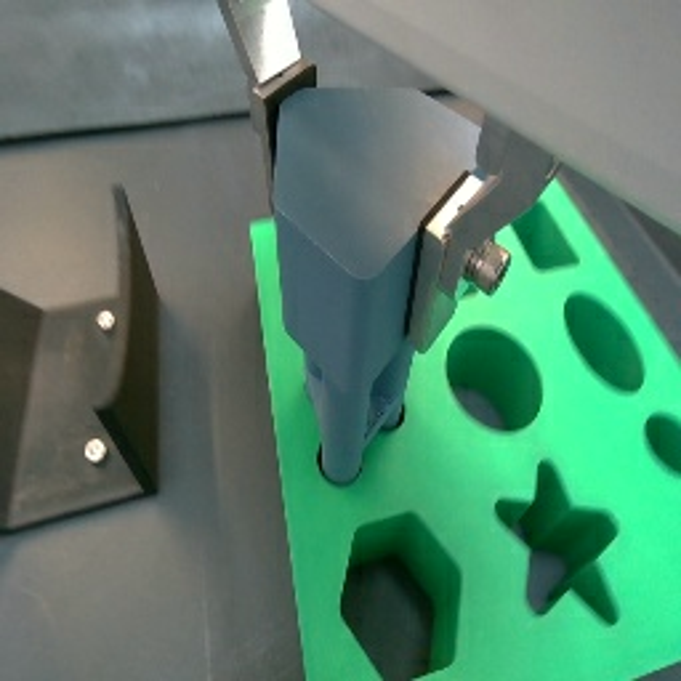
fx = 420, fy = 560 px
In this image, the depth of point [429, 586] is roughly 8.3 in.
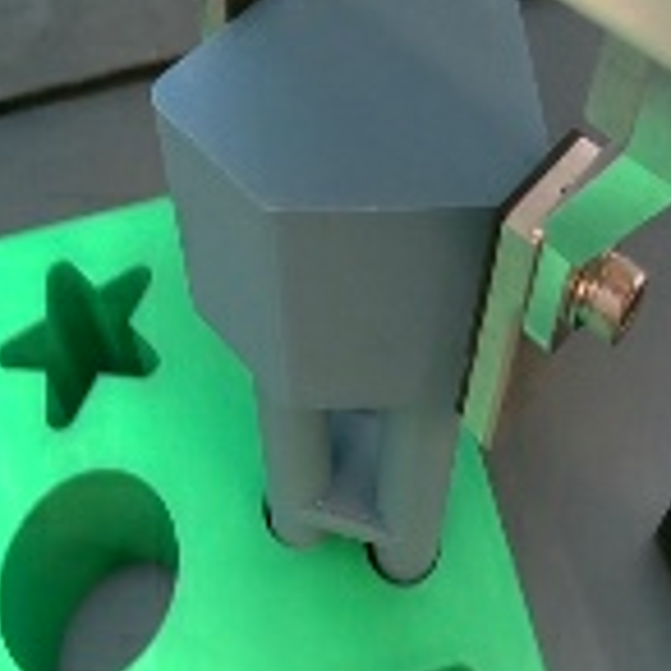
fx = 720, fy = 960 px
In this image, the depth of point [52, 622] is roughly 9.4 in.
